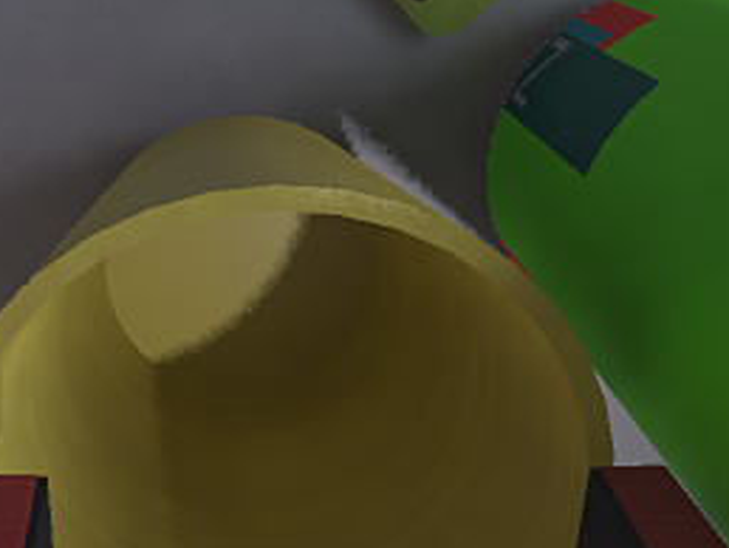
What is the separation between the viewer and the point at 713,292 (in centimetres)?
12.8

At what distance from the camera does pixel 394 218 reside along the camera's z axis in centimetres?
12.6

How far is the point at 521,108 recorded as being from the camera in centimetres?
20.0

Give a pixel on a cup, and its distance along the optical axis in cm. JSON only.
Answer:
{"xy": [283, 453], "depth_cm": 20.7}

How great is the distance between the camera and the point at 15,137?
0.202 m

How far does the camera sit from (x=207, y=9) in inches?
7.83

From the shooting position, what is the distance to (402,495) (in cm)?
18.5
